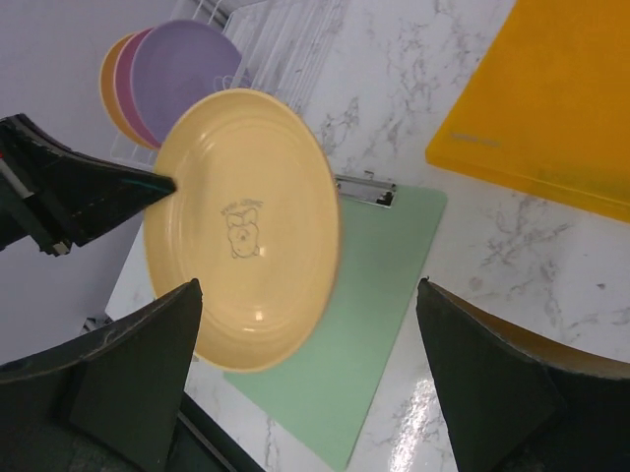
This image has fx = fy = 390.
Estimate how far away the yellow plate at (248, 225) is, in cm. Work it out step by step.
True span ≈ 19.1 cm
Edges: (242, 88), (242, 371)
Apparent span = 371 - 88 = 283 px
Depth = focal length * true span / apparent span = 390 * 19.1 / 283 = 26.3 cm
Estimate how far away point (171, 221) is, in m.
0.331
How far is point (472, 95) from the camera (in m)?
0.412
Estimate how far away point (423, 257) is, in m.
0.401
